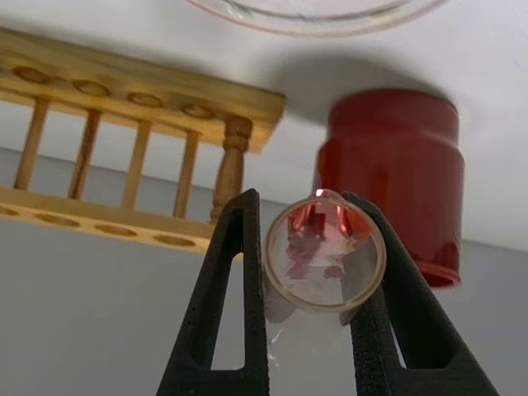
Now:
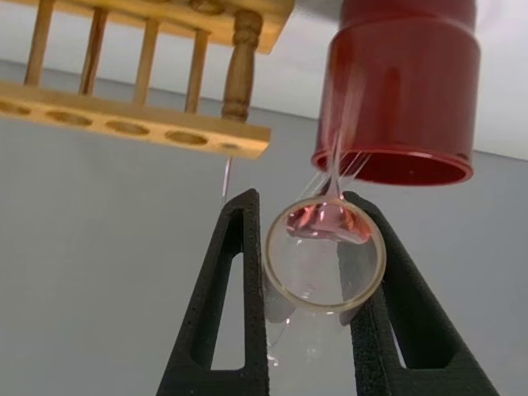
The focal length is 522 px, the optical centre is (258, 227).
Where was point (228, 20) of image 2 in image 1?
[219, 124]
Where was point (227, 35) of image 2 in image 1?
[218, 137]
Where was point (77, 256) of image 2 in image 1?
[59, 346]
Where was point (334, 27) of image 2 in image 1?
[322, 133]
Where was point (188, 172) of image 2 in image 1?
[176, 262]
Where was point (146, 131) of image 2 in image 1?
[134, 234]
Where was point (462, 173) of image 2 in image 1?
[450, 282]
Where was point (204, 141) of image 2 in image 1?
[192, 244]
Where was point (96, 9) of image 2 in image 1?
[90, 110]
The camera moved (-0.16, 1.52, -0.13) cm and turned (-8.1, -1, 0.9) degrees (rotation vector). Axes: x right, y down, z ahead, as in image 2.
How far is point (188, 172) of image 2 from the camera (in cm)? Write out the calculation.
Match in image 1: (176, 262)
Lens distortion: small
Corrected for the turn = (176, 262) rotated by (8.1, 1, -0.9) degrees = (185, 189)
Shift in y = 189 - 172 = 17 px
Pixels from centre = 189 - 227 = -38 px
Depth = (focal length * move down - pixels from centre * move ahead) / shift = (522 * 1.52 - (-38) * (-0.13)) / 17 = (793.44 - 4.94) / 17 = 788.5 / 17 = 46.4 cm
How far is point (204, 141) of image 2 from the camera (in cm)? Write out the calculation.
Match in image 1: (192, 244)
Lens distortion: small
Corrected for the turn = (192, 244) rotated by (8.1, 1, -0.9) degrees = (201, 171)
Shift in y = 171 - 141 = 30 px
Pixels from centre = 171 - 227 = -56 px
Depth = (focal length * move down - pixels from centre * move ahead) / shift = (522 * 1.52 - (-56) * (-0.13)) / 30 = (793.44 - 7.28) / 30 = 786.16 / 30 = 26.2 cm
